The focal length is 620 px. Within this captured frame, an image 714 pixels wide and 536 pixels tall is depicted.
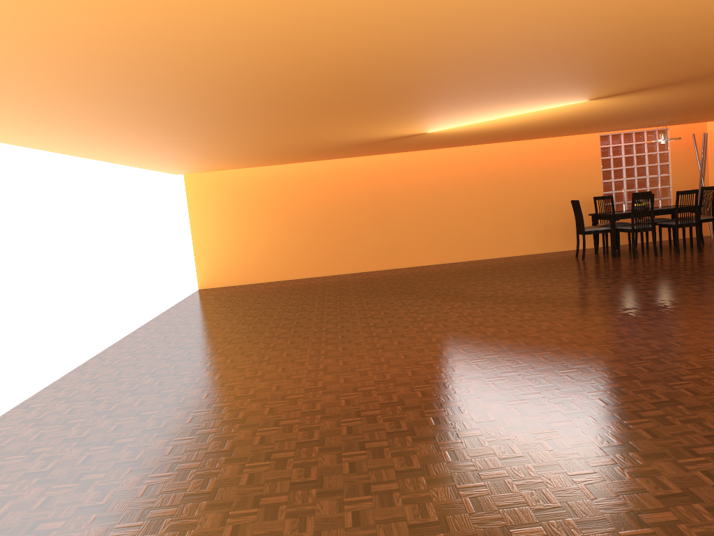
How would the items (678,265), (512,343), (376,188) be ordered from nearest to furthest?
1. (512,343)
2. (678,265)
3. (376,188)

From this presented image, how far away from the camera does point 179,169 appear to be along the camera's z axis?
783cm

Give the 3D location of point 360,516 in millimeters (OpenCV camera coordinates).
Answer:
(11, 865, 2151)

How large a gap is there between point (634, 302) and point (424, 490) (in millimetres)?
3664

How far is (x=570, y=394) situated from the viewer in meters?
3.16

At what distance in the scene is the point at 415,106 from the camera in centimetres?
442

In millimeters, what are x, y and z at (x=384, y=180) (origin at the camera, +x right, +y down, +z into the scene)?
(417, -1324, 9359)

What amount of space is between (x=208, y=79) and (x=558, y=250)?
774cm

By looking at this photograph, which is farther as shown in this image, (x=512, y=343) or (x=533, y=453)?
(x=512, y=343)

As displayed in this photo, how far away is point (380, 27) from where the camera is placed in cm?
229

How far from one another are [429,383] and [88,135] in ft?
9.21

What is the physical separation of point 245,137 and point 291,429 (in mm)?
2965

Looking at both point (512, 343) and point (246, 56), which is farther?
point (512, 343)

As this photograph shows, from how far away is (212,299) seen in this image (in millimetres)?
8191

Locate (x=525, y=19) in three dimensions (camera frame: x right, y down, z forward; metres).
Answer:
(0.65, -0.96, 2.38)

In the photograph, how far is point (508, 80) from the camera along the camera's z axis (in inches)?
147

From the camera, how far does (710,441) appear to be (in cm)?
246

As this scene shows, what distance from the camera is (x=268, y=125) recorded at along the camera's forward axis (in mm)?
4661

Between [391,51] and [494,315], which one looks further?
[494,315]

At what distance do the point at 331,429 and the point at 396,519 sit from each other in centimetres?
94

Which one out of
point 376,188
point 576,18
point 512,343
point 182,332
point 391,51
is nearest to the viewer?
point 576,18

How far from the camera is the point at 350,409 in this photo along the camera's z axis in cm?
328

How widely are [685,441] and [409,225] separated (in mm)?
7109
